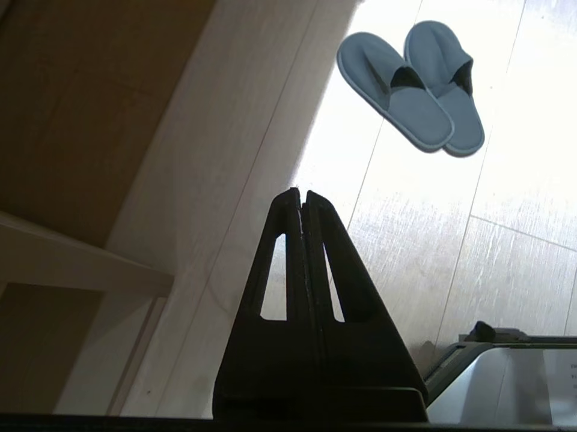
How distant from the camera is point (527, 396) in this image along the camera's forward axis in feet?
1.331

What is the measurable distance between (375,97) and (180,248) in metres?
0.452

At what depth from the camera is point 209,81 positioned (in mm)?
744

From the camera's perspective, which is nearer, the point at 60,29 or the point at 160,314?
the point at 160,314

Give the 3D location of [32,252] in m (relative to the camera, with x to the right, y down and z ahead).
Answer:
(-0.186, 0.027, 0.271)

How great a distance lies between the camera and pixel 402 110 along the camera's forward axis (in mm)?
730

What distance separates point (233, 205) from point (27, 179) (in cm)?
38.2

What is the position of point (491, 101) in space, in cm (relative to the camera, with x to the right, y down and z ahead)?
(38.5, -21.7, 76.0)

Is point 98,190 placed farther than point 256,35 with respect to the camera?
No

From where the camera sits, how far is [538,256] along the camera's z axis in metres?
0.693

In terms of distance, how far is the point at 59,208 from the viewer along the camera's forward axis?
0.676 m

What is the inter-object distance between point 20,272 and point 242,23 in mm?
670

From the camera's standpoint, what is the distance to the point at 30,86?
723mm

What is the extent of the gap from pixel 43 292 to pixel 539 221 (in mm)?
836

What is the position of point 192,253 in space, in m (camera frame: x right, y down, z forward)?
(-0.167, 0.065, 0.670)

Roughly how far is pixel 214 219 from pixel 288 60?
0.344m

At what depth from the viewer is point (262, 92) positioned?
744 mm

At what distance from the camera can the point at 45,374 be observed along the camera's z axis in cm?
56.6

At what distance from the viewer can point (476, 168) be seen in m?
0.727

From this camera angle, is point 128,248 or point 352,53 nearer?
point 128,248

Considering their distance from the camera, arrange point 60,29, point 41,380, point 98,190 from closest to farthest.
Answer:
point 41,380
point 98,190
point 60,29

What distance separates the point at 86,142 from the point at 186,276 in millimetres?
317

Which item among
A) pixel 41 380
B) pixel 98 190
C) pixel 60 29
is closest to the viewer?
pixel 41 380
